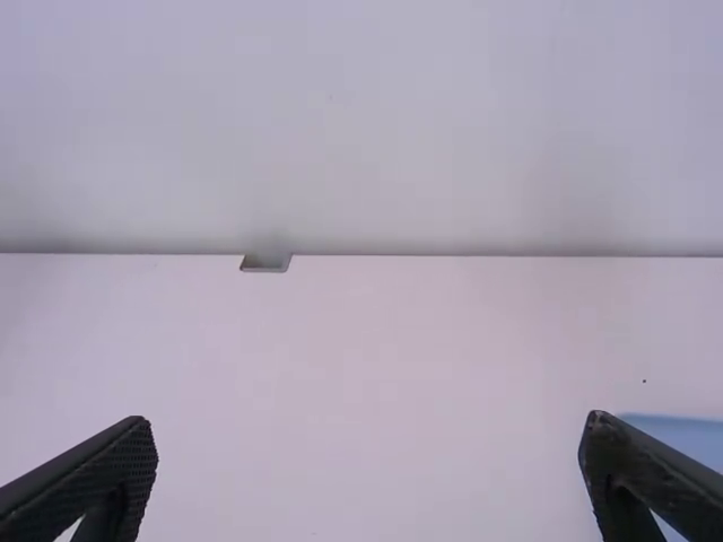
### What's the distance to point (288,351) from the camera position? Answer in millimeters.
About 473mm from the camera.

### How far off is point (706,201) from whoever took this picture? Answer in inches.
18.4in, roughly.

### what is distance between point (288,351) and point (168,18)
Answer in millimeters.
My estimate is 342mm.

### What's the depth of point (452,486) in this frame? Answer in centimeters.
Around 36.0cm.

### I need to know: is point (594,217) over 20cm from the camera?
Yes.

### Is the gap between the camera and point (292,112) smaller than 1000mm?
Yes.

